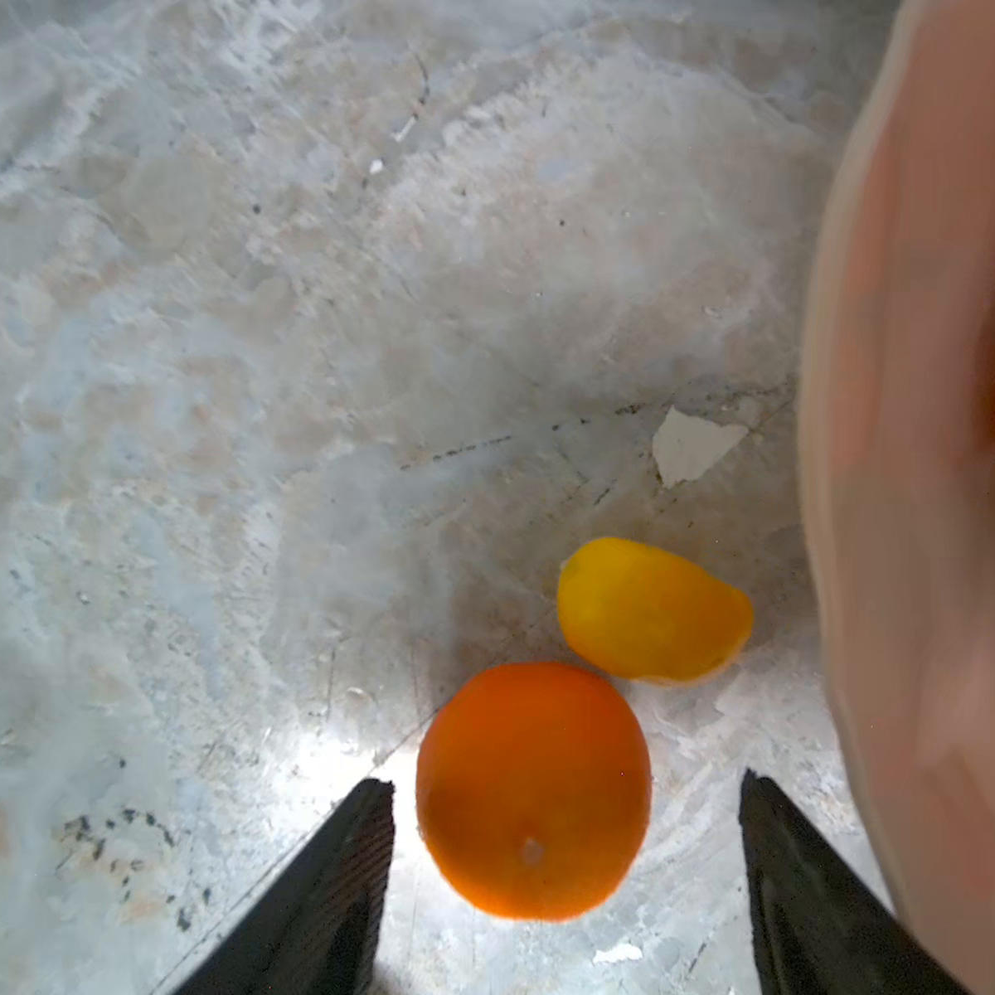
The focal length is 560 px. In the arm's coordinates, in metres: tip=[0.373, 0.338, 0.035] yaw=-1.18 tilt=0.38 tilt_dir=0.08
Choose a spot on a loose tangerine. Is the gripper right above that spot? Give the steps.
Loose tangerine: at (531, 793)
Going straight down, the gripper lands at: (555, 810)
Error right in the image ~ -0.003 m
Error up in the image ~ 0.002 m
Image right, in the arm's axes = (cos(yaw), sin(yaw)) = (cos(-1.18), sin(-1.18)) = (0.381, -0.925)
Image up, in the arm's axes = (-sin(yaw), cos(yaw)) = (0.925, 0.381)
Move = error right * image right + error up * image up = -0.003 * (0.381, -0.925) + 0.002 * (0.925, 0.381) = (0.001, 0.004) m
Target = tip + move = (0.373, 0.338) + (0.001, 0.004) = (0.374, 0.342) m
Distance to move = sqrt(0.001**2 + 0.004**2) = 0.004 m
Lined up (within 0.02 m)? 0.004 < 0.02, so yes
